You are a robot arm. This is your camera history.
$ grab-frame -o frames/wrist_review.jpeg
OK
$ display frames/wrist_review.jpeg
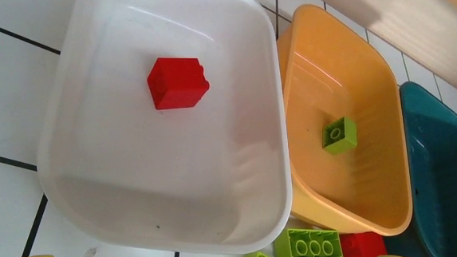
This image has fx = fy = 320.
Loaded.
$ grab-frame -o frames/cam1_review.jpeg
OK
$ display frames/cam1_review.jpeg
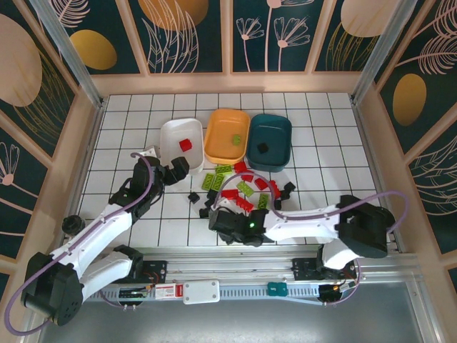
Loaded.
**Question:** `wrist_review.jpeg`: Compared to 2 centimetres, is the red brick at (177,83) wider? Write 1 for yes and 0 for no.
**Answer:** 1

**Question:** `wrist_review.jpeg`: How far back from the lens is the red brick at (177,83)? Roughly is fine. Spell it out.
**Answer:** twenty-six centimetres

